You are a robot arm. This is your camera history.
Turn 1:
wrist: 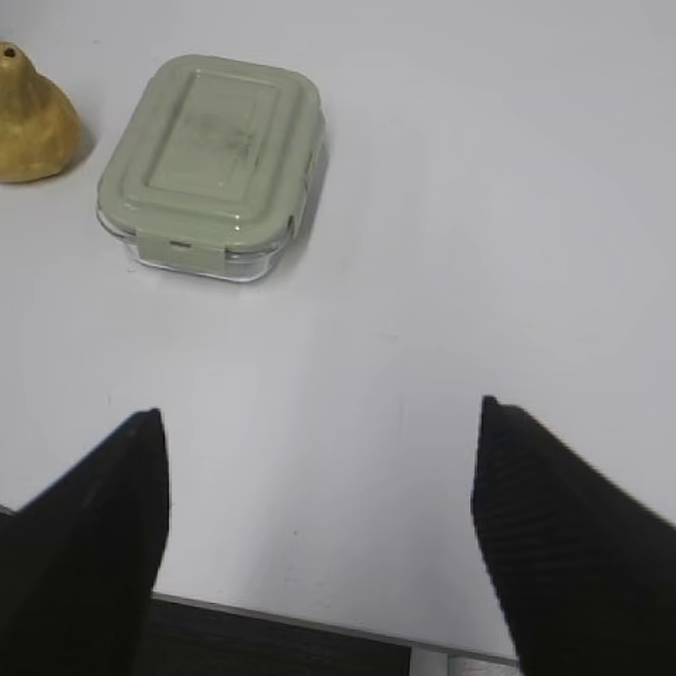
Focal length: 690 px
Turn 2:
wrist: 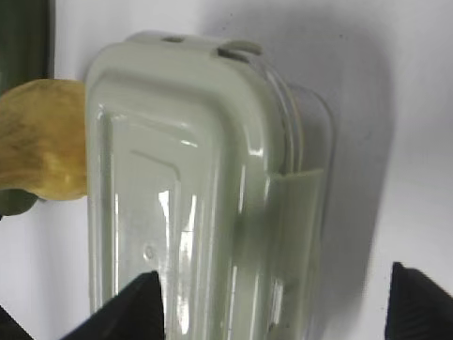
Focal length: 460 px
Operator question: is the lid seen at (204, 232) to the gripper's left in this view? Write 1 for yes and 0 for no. 1
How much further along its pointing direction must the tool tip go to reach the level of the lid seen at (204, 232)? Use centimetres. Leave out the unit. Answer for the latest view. 3.4
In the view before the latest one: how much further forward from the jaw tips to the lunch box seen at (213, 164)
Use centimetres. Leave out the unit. 27.9
